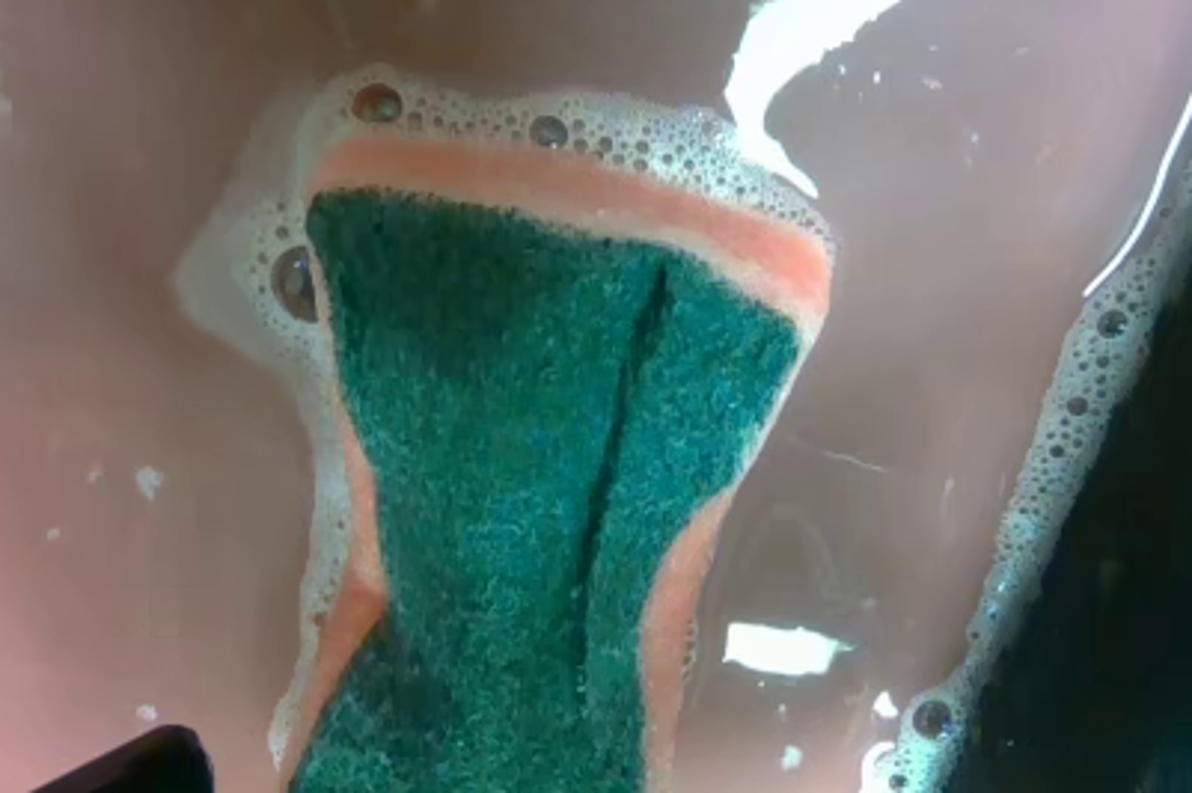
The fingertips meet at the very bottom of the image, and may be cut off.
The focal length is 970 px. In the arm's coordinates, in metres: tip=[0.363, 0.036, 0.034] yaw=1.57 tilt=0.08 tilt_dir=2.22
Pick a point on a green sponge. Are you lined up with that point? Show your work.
Green sponge: pixel (530, 556)
Going straight down, the gripper lands at: (666, 713)
Error right in the image ≈ -0.014 m
Error up in the image ≈ 0.021 m
Image right, in the arm's axes = (cos(yaw), sin(yaw)) = (cos(1.57), sin(1.57)) = (0.001, 1.000)
Image up, in the arm's axes = (-sin(yaw), cos(yaw)) = (-1.000, 0.001)
Move = error right × image right + error up × image up = -0.014 × (0.001, 1.000) + 0.021 × (-1.000, 0.001) = (-0.021, -0.014) m
New position = tip + move = (0.363, 0.036) + (-0.021, -0.014) = (0.342, 0.022) m
Length of the move = √((-0.021)² + (-0.014)²) = 0.025 m
Lined up (within 0.02 m)? 0.025 ≥ 0.02, so no
